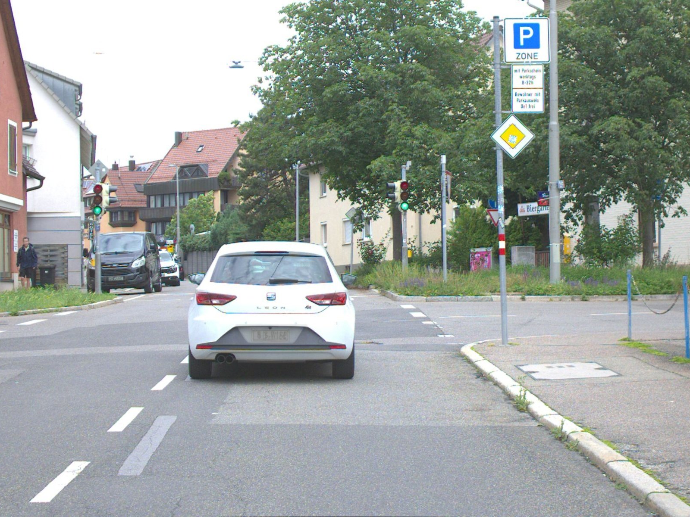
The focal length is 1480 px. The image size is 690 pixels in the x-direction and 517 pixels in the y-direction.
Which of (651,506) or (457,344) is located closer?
(651,506)

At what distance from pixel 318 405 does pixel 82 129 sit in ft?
157

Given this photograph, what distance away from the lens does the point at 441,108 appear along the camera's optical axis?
150ft

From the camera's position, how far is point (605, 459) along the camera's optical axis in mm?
9815

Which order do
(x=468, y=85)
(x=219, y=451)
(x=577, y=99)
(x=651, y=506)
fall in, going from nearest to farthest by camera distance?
(x=651, y=506) → (x=219, y=451) → (x=577, y=99) → (x=468, y=85)

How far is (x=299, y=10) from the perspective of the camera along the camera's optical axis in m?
48.3

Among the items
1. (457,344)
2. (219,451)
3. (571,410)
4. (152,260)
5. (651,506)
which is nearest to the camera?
(651,506)

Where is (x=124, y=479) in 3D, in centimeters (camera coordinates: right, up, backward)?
(-138, -138, -926)

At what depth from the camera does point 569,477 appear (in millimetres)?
9336

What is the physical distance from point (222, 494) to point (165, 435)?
2704 mm

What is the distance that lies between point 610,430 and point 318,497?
3347 millimetres

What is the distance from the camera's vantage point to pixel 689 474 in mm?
9084

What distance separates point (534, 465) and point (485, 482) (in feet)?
1.87

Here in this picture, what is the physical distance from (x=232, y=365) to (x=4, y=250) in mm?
31527

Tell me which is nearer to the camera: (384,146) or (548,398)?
(548,398)

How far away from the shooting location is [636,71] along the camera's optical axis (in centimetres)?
3842

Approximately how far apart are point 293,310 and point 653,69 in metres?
23.4

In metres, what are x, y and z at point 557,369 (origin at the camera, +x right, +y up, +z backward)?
(2.28, -1.19, -15.87)

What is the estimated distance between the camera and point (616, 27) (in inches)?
1444

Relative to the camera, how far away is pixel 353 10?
159 ft

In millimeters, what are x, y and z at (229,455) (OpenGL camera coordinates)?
(-800, -1358, -10245)

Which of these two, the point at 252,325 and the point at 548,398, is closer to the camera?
the point at 548,398

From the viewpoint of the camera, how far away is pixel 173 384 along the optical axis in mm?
15019
